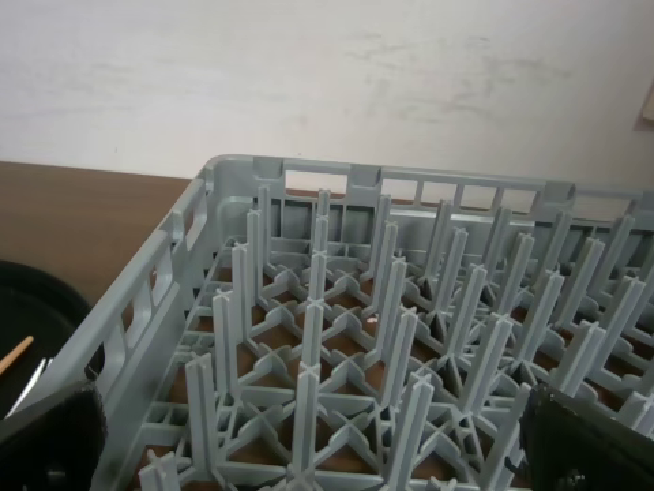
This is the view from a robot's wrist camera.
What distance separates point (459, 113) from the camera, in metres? 0.571 metres
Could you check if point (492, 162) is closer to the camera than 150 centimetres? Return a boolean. true
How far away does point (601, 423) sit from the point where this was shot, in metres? 0.075 metres
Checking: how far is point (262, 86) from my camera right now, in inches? 22.4 inches
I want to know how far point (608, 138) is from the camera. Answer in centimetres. 57.4 centimetres
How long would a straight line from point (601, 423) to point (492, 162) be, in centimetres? 57.0 centimetres
